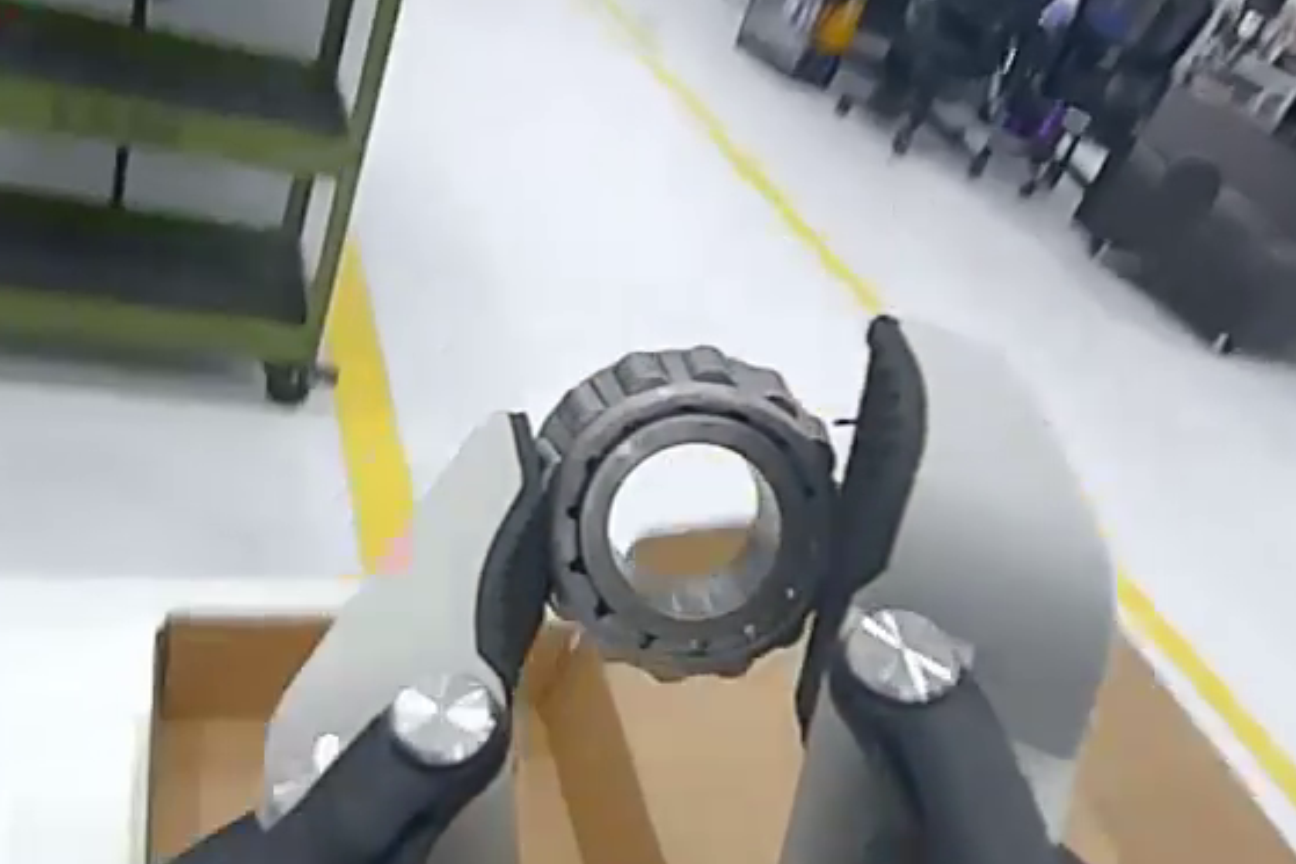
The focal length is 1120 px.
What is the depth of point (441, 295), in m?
2.210
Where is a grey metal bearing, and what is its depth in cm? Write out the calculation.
Position in the image: (719, 619)
Edge pixels: (678, 352), (704, 672)
Apparent span = √((704 − 678)² + (672 − 352)²) = 321 px
Actual span ≈ 3.7 cm
Distance from the camera = focal length × actual span ÷ apparent span = 1120 × 3.7 ÷ 321 = 12.9 cm
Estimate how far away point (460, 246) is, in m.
2.402
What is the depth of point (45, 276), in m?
1.585
